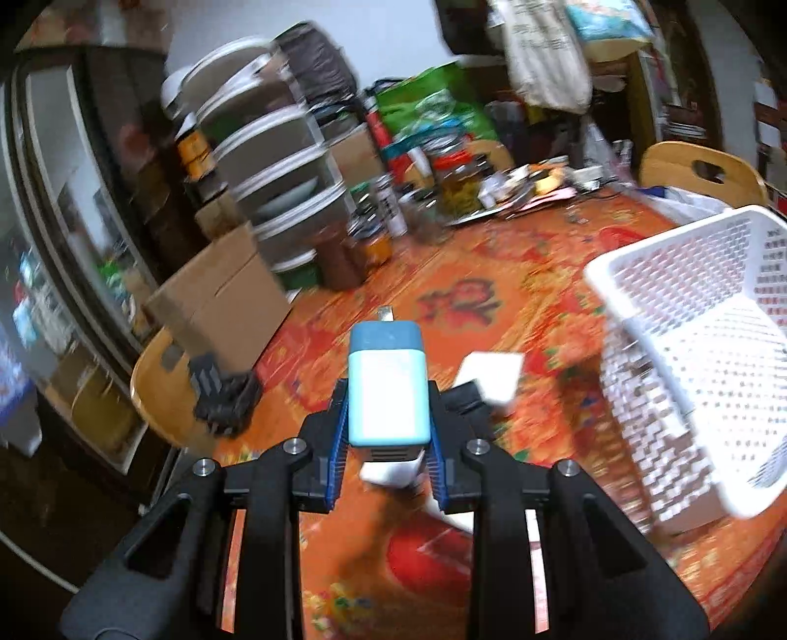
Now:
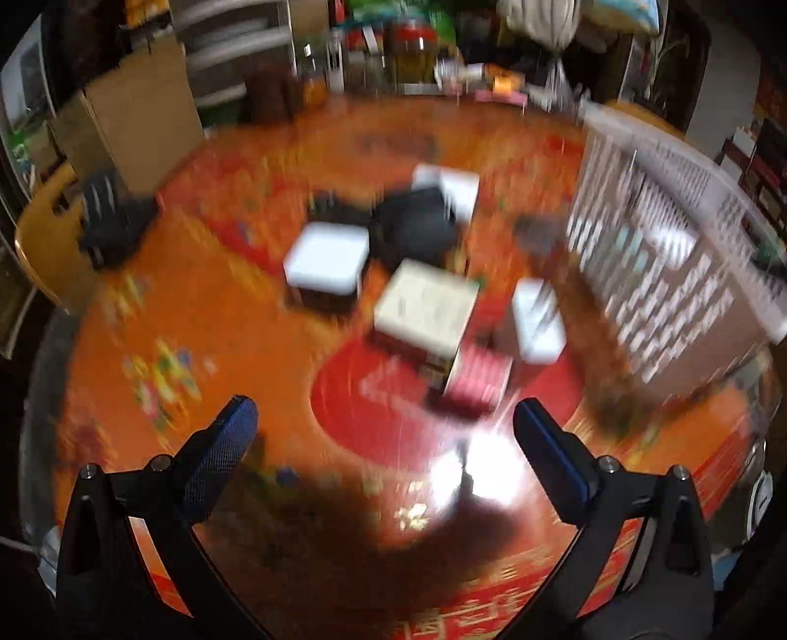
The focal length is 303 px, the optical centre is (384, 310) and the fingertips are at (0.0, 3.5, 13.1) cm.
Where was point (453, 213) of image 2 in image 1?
[491, 407]
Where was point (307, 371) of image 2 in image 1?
[384, 537]
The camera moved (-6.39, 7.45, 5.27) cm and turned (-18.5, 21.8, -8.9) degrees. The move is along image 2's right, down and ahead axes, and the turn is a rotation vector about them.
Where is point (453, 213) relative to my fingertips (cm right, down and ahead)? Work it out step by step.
Match in image 1: (491, 407)
Lens distortion: too large to triangulate
Depth by eye ≈ 21.2 cm
Right of the camera ≈ 5.1 cm
Down from the camera ≈ -7.2 cm
Offset = (right, down, depth) - fingertips = (5.1, -7.2, 21.2) - (0.0, 3.5, 13.1) = (5.1, -10.7, 8.1) cm
Between the fingers? no
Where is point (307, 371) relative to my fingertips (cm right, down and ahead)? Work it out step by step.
Match in image 1: (384, 537)
Lens distortion: large, but it mostly cancels out here
Without the rotation = (384, 537) rotated by (18.5, -21.8, 8.9) degrees = (246, 412)
Parallax in x = 246 - 307 = -61 px
Pixels from centre = 246 - 384 = -138 px
Depth = (focal length · move right - pixels from centre · move ahead) / parallax = (303 · (-6.39) - (-138) · 5.27) / (-61) = (-1936.17 - (-727.26)) / (-61) = -1208.91 / (-61) = 19.8 cm
Right of the camera ≈ -5.3 cm
Down from the camera ≈ 4.2 cm
Offset = (right, down, depth) - fingertips = (-5.3, 4.2, 19.8) - (0.0, 3.5, 13.1) = (-5.3, 0.7, 6.7) cm
Between the fingers? no
